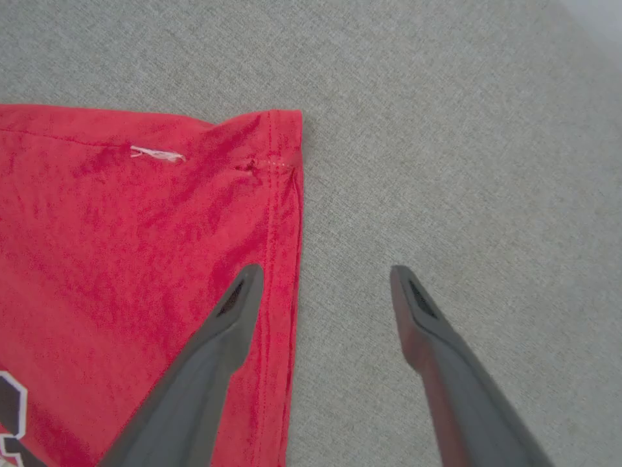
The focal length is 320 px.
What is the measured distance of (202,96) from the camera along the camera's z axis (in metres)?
0.182

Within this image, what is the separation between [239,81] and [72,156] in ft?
0.331

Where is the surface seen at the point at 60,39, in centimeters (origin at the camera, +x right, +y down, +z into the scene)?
(-13.4, -10.3, 17.1)

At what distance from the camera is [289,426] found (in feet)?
0.668

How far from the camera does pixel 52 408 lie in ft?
0.608

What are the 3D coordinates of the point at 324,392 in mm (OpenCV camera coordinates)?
(8, 101, 204)

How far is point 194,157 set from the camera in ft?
0.607

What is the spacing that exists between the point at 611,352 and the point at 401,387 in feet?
0.603

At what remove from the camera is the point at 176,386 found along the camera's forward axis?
68 mm

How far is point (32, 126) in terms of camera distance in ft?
0.571

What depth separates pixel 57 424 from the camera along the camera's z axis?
18.6cm

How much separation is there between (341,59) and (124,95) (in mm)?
126

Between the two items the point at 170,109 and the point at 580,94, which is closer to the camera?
the point at 170,109

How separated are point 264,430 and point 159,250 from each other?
0.420ft

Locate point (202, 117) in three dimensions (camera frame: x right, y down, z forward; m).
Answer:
(-0.061, -0.065, 0.182)

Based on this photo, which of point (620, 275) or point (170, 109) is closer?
point (170, 109)

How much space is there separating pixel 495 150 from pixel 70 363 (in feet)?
0.980

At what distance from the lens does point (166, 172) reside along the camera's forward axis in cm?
18.7

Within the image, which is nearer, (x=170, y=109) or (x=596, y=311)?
(x=170, y=109)

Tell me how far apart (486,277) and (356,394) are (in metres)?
0.117

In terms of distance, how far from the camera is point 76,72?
0.173 metres
